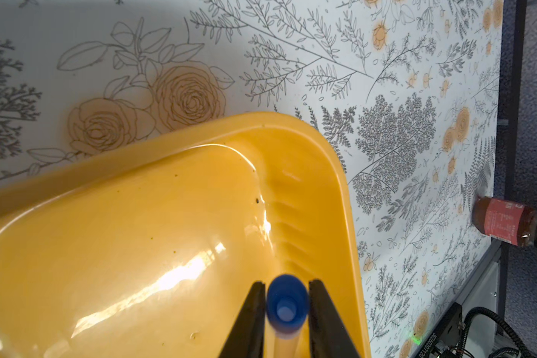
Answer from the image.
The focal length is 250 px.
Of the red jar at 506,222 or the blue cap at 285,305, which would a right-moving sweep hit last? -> The red jar
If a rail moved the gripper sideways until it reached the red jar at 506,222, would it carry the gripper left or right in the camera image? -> Right
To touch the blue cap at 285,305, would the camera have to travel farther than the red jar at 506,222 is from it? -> No
